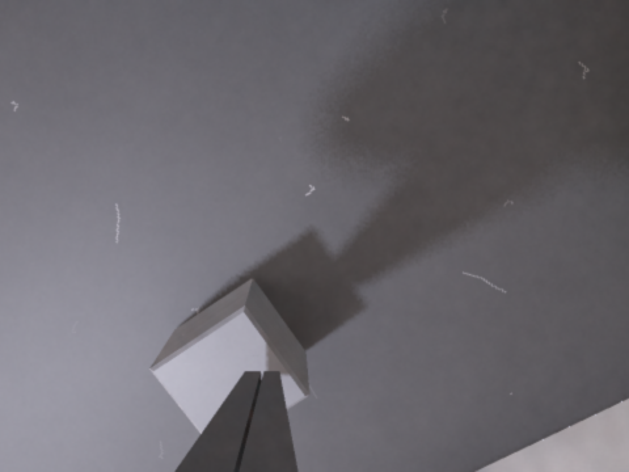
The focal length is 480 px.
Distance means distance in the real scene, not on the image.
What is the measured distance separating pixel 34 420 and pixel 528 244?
19.6cm

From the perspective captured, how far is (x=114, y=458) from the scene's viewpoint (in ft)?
0.606

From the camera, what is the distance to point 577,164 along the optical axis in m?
0.175

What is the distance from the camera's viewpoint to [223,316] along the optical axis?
147 mm

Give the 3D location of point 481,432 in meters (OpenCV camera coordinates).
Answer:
(0.066, 0.078, 0.191)

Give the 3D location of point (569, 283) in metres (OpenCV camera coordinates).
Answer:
(0.096, 0.018, 0.183)

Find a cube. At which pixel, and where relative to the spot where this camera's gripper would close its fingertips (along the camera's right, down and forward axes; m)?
[229, 352], offset (-0.010, -0.008, 0.006)

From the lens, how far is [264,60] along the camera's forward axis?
163mm

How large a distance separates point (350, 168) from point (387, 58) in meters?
0.039

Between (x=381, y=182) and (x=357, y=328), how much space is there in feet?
0.181

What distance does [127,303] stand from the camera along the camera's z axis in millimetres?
175

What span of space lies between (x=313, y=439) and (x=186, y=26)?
0.157m

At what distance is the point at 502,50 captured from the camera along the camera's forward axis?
0.167 m

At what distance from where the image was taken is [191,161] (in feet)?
0.550

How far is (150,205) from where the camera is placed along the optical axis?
0.556 feet
